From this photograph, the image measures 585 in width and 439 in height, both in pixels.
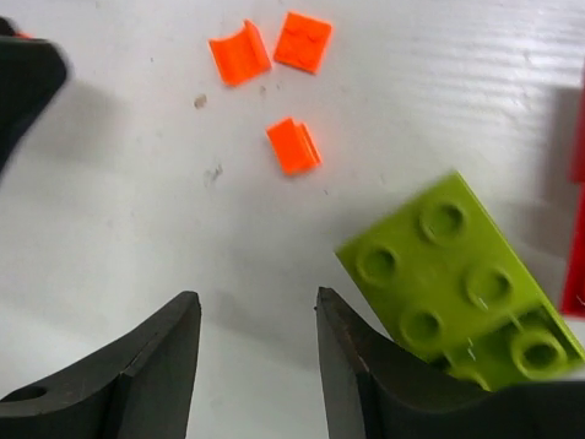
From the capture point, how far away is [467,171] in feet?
0.506

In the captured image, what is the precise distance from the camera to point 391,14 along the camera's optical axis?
0.157 meters

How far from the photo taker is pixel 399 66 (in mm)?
158

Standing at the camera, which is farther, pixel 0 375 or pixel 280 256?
pixel 0 375

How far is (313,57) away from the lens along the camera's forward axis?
0.162 m

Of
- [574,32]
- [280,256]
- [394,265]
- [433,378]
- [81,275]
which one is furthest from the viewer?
[81,275]

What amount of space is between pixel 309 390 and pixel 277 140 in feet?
0.297

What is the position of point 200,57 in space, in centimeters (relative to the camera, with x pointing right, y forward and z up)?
(-3.4, 17.7, 5.9)

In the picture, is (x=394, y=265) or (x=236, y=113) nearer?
(x=394, y=265)

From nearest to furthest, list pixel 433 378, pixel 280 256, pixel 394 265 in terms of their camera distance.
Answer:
pixel 433 378, pixel 394 265, pixel 280 256

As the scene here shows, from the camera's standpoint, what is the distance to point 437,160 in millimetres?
157

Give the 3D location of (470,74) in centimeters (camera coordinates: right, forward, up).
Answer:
(5.5, 15.2, 4.5)

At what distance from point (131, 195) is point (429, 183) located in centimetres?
11.3

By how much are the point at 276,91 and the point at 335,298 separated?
0.254 feet

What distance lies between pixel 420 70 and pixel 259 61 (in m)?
0.053

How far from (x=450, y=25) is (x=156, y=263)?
134mm

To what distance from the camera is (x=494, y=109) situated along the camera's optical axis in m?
0.151

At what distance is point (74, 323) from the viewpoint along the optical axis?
0.204 meters

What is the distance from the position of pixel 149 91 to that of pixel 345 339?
12.9 cm

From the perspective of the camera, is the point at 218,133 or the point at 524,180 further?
the point at 218,133

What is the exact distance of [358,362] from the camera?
0.289 ft

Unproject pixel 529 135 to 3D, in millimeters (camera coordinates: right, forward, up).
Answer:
(71, 149, 25)

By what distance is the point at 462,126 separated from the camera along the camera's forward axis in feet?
0.505
